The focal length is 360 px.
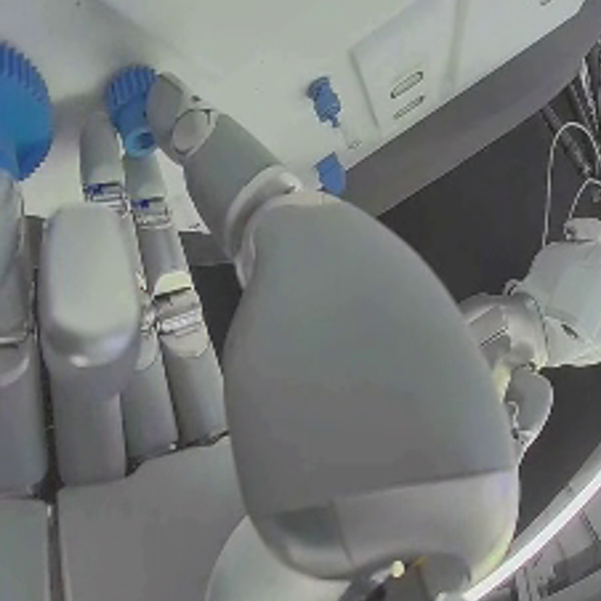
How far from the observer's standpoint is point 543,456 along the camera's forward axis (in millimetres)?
1072

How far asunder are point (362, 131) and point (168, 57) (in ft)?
0.585

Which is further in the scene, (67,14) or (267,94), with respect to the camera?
(267,94)

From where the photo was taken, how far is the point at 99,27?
79mm

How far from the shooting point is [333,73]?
0.524 feet

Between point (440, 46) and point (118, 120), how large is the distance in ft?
0.582

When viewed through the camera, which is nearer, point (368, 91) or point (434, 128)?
point (368, 91)

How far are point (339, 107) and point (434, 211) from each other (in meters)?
0.653

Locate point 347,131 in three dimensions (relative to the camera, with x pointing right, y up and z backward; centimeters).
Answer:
(3.4, 9.2, -23.4)

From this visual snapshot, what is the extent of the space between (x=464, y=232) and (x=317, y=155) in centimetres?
61.8

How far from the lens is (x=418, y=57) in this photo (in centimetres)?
17.9

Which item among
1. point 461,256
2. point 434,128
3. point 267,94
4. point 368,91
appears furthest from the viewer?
point 461,256

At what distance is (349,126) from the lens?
23.0 cm

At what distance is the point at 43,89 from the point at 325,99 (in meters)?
0.130

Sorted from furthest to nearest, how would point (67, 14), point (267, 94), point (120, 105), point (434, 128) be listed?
point (434, 128), point (267, 94), point (120, 105), point (67, 14)

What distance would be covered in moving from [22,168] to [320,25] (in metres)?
0.118

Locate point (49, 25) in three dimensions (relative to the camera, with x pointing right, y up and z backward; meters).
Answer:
(-0.066, 0.058, -0.068)

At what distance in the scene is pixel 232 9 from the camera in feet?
0.290

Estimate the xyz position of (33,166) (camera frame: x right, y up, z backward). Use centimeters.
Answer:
(-9.1, 3.5, -9.6)

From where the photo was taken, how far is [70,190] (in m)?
0.141

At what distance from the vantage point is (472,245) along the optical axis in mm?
769

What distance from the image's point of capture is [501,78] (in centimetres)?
29.5

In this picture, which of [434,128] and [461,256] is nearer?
[434,128]
